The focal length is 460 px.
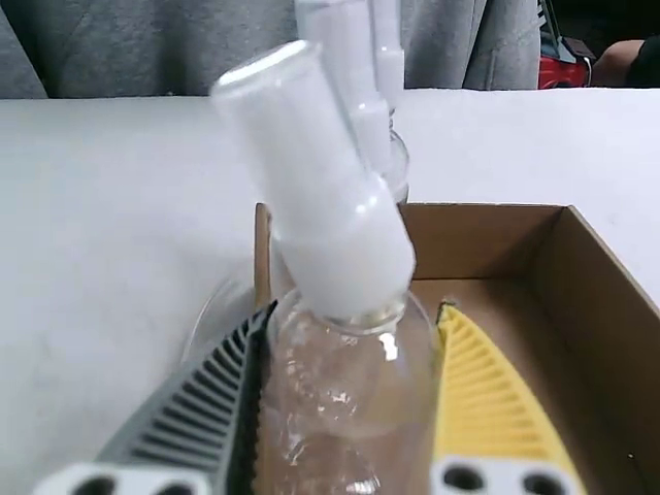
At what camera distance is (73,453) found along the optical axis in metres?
0.186

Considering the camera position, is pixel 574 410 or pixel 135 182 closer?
pixel 574 410

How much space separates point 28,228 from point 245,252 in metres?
0.131

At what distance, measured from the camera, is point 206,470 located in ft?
0.264

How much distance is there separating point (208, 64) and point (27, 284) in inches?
9.24

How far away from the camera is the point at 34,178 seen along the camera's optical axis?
0.324 m

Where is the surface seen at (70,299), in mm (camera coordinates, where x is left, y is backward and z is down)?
(138, -247, 27)

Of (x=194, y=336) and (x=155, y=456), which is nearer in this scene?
(x=155, y=456)

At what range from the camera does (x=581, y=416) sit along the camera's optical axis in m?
0.222

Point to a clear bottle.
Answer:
[347, 411]

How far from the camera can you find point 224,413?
94 millimetres

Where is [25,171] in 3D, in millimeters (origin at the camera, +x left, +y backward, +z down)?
(216, -329, -54)

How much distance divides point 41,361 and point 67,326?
22 millimetres

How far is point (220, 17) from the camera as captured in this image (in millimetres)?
357

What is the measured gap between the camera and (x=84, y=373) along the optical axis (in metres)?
0.215

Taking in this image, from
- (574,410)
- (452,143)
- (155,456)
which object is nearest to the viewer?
(155,456)

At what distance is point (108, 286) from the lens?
0.847ft

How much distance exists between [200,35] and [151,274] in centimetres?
21.3
